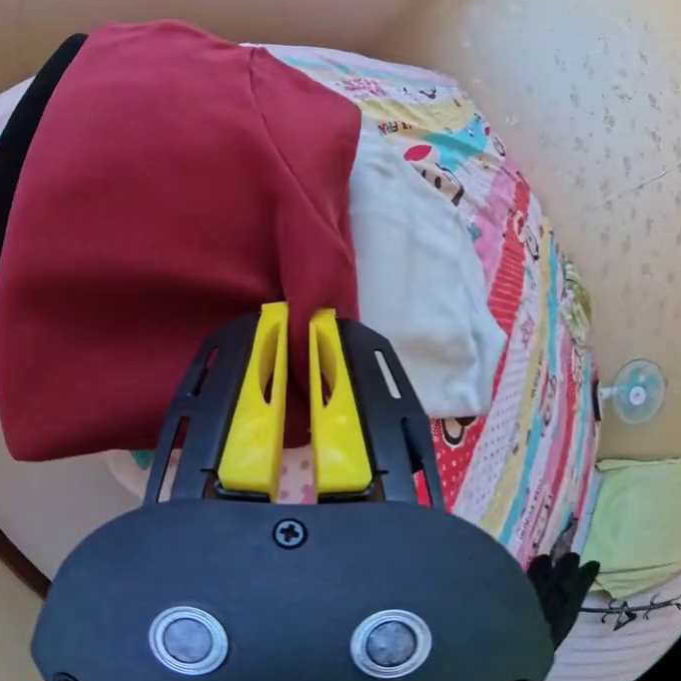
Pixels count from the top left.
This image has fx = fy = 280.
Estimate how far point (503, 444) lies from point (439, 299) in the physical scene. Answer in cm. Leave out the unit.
34.0

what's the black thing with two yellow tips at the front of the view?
it's a gripper.

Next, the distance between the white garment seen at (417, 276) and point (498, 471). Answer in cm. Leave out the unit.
39.5

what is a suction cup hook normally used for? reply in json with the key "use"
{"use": "sticking to a smooth surface to hang light things"}

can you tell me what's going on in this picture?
a black gripper with yellow fingertips is over a dark red garment, with a white one beside it on top of a colorful patterned fabric.

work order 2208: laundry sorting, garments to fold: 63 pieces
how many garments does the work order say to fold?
63 pieces

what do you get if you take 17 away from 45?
45 minus 17 is 28.

